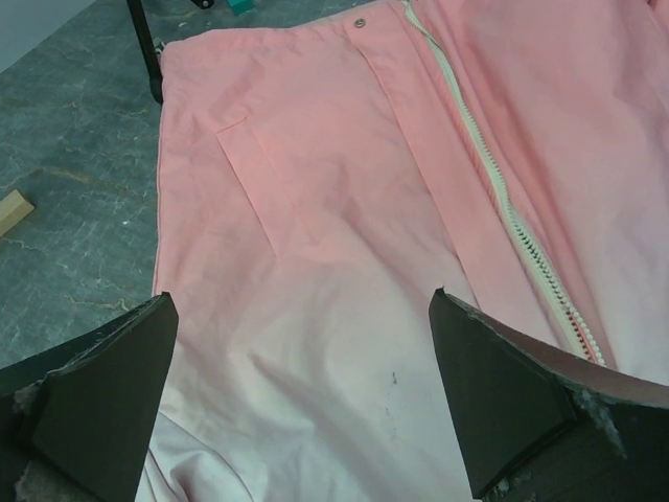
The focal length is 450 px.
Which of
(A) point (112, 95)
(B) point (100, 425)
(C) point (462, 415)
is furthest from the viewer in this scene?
(A) point (112, 95)

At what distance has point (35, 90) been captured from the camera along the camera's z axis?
53.4 centimetres

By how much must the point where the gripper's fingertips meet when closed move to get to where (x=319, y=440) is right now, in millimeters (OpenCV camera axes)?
(2, 90, 104)

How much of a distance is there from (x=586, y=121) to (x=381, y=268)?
159 millimetres

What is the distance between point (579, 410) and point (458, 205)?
0.879 feet

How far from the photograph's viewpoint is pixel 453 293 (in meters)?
0.302

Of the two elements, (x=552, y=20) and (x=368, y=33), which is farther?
(x=368, y=33)

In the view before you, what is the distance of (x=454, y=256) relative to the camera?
31.5cm

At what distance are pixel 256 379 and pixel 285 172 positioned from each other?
177 millimetres

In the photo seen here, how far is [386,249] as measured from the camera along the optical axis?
32.3 centimetres

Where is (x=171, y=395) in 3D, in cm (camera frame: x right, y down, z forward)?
(-9.8, 8.8, 26.7)

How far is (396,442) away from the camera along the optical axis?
253 mm

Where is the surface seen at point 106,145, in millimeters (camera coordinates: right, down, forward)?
(-238, -109, 455)

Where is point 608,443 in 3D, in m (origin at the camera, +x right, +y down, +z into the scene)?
(0.038, 0.027, 0.064)

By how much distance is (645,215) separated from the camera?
26.9 cm

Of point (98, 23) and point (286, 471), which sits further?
point (98, 23)

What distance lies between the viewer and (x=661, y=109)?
292 millimetres

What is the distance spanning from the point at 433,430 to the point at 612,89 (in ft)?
0.769

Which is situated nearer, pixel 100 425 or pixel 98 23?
pixel 100 425

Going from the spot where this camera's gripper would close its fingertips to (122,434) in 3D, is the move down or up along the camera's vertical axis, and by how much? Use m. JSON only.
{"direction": "down", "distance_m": 0.026}

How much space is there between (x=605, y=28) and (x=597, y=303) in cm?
18.1

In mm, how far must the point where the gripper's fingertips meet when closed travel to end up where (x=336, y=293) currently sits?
159

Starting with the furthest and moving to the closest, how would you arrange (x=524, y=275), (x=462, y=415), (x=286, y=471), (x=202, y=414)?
1. (x=524, y=275)
2. (x=202, y=414)
3. (x=286, y=471)
4. (x=462, y=415)

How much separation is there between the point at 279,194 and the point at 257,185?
0.073 ft

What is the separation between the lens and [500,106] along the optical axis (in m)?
0.353

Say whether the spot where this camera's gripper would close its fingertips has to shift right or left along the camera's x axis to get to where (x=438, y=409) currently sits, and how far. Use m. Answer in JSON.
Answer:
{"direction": "right", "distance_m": 0.068}

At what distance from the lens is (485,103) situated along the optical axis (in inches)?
14.30
